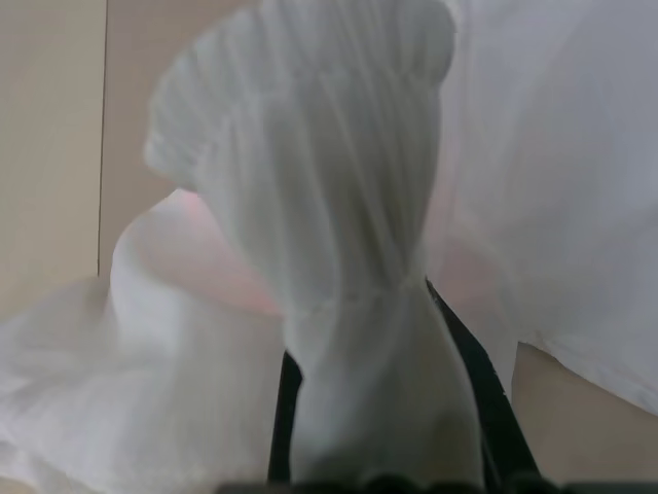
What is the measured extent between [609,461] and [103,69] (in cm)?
28.7

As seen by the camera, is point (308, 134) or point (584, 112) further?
point (584, 112)

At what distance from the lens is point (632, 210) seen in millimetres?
116

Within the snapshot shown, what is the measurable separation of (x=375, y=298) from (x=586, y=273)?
0.261 feet

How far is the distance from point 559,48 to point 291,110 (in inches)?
4.15

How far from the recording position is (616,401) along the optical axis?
4.35 inches

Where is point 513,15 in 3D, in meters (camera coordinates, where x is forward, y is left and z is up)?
(0.137, -0.065, 0.080)

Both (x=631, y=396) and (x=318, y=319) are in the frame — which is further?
(x=631, y=396)

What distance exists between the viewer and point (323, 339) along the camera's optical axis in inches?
2.93

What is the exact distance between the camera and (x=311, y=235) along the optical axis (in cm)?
7.7

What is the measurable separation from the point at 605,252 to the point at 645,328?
0.023 meters

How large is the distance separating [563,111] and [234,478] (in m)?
0.141

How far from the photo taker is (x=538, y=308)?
0.401 feet

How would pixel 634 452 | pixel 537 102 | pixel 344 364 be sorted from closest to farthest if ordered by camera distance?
pixel 344 364 < pixel 634 452 < pixel 537 102

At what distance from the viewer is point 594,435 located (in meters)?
0.112

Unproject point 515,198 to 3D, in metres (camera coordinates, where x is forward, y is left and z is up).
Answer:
(0.128, -0.060, 0.016)

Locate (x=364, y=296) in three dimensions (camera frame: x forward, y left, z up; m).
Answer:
(0.077, -0.007, -0.009)

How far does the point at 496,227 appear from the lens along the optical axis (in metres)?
0.130

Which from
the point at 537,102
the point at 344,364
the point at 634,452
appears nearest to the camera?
the point at 344,364

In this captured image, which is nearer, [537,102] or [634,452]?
[634,452]

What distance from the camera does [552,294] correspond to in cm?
12.1

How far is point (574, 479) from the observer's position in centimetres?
11.2
